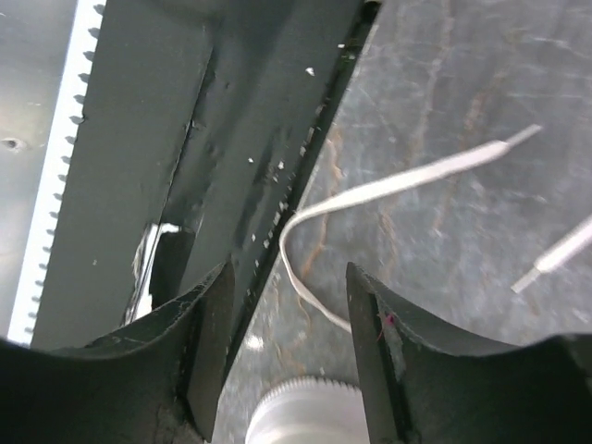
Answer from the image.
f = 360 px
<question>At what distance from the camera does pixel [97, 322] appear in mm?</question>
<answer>approx. 213 mm</answer>
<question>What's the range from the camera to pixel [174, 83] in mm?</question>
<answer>approx. 180 mm</answer>
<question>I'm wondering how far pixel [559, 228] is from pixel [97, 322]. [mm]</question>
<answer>approx. 270 mm</answer>
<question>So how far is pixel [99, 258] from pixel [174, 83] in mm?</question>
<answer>approx. 105 mm</answer>
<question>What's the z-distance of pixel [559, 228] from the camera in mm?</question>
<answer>approx. 198 mm</answer>
